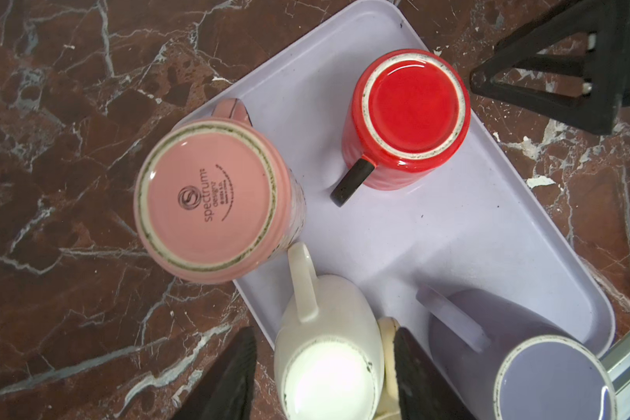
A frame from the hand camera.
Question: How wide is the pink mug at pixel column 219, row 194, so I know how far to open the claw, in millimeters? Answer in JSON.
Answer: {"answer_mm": 82}

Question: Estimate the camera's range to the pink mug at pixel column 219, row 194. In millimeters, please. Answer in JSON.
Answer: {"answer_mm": 144}

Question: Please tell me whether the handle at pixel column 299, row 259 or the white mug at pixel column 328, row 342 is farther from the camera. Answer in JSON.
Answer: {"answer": "handle"}

